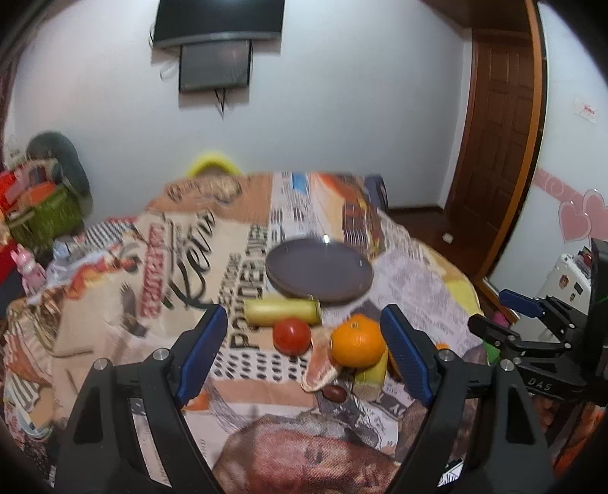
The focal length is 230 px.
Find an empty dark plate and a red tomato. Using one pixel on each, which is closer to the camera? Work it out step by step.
Empty dark plate: pixel (319, 270), depth ≈ 43.0 cm
Red tomato: pixel (292, 335), depth ≈ 26.8 cm
Compare the depths: 26.8 < 43.0
Closer: red tomato
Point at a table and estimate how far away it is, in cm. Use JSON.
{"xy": [114, 296], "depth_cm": 27.5}
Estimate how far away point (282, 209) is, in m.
0.610
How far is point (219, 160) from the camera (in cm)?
126.0
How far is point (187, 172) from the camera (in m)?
1.243
